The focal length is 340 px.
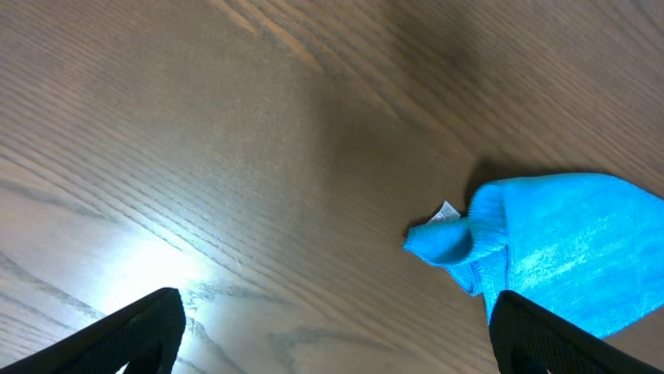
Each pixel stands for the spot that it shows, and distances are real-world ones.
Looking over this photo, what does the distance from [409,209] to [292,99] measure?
5.41 inches

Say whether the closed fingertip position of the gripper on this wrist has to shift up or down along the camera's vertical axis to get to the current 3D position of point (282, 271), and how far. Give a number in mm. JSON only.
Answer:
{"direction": "down", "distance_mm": 36}

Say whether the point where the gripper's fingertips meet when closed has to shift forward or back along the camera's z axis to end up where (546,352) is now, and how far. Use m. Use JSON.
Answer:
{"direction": "back", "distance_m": 0.024}

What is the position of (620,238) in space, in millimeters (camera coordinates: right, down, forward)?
(282, 50, 329)

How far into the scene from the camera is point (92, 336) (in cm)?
6.5

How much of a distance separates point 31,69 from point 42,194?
92 millimetres

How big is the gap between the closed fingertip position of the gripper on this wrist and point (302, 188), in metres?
0.190

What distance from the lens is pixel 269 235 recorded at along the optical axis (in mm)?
277

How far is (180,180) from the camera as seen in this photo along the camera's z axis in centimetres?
26.4

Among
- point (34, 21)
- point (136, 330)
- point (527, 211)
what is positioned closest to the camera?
point (136, 330)

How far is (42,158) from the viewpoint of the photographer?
0.247m

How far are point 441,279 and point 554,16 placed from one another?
0.271 meters

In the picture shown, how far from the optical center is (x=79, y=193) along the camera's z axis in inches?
9.90

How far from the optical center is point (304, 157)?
28.0 centimetres

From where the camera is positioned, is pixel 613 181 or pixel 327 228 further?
pixel 613 181

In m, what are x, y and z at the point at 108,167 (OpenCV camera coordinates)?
(-0.172, -0.015, 0.255)

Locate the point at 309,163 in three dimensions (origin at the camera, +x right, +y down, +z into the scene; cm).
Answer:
(-2.1, -2.0, 28.1)

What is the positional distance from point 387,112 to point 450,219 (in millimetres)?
111

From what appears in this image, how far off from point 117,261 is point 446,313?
0.916 feet

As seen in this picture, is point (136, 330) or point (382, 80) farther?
point (382, 80)

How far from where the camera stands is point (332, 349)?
28.8 cm

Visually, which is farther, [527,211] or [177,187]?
[527,211]

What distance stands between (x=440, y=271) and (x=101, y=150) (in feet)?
0.971

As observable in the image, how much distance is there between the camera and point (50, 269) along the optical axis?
0.818 feet

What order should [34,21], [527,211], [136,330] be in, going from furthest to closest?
[527,211]
[34,21]
[136,330]

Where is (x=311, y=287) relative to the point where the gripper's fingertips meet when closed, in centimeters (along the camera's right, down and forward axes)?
(-1.8, 5.0, 18.8)

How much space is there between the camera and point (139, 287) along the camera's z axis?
0.260 metres
